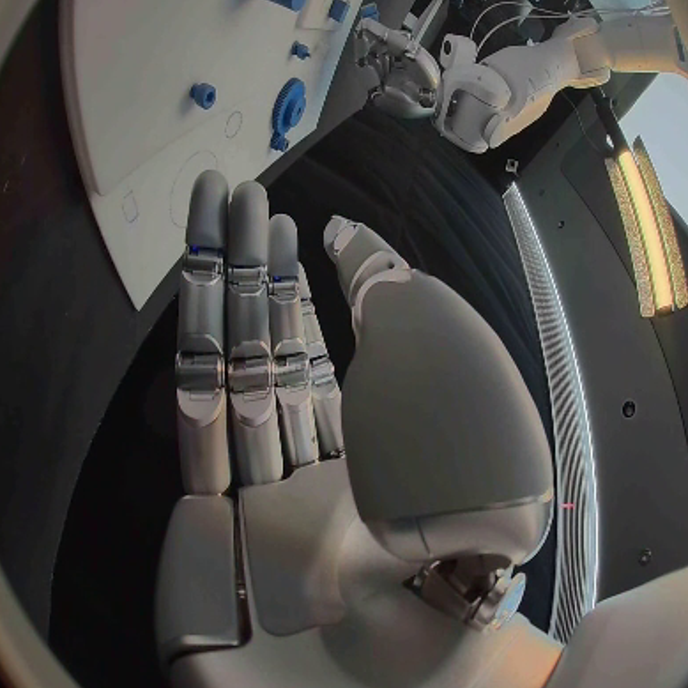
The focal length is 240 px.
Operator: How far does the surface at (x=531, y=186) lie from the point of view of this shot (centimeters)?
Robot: 190.1
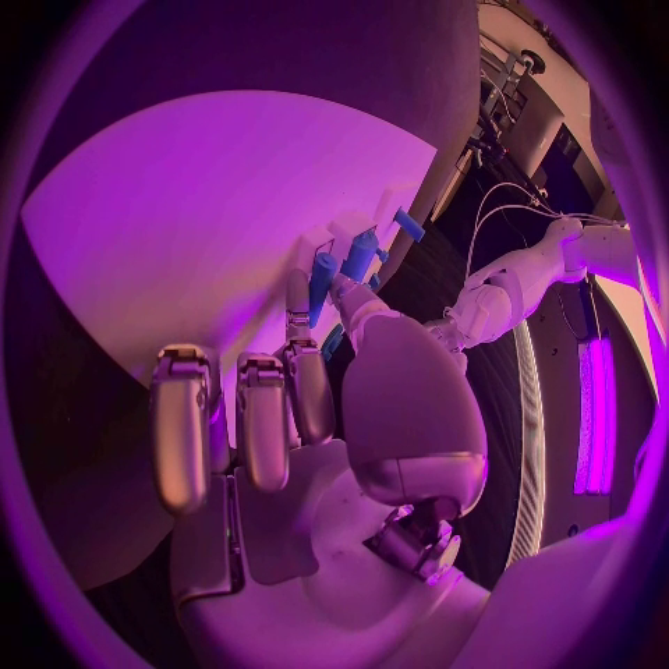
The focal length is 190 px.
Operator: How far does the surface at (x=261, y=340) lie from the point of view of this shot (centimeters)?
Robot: 15.2
